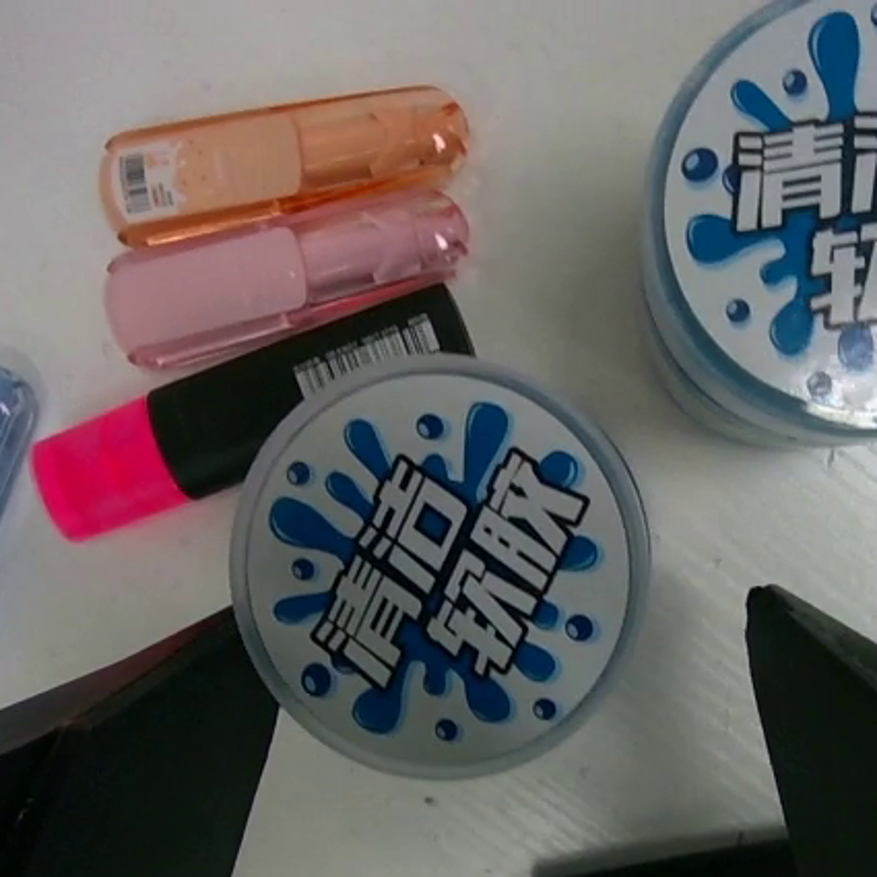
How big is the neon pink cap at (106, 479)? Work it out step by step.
True span ≈ 2.5 cm
Endpoints: (83, 424), (125, 523)
Span in pixels = √((125 - 83)² + (523 - 424)²) = 108 px
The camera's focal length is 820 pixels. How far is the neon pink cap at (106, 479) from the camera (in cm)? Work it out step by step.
Distance from the camera = focal length × true span / span in pixels = 820 × 2.5 / 108 = 19.0 cm
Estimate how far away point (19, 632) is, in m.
0.206
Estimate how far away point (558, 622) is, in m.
0.120
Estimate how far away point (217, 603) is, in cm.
20.0
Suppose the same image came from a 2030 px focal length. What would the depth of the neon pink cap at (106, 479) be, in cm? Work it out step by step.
Distance from the camera = focal length × true span / span in pixels = 2030 × 2.5 / 108 = 47.0 cm
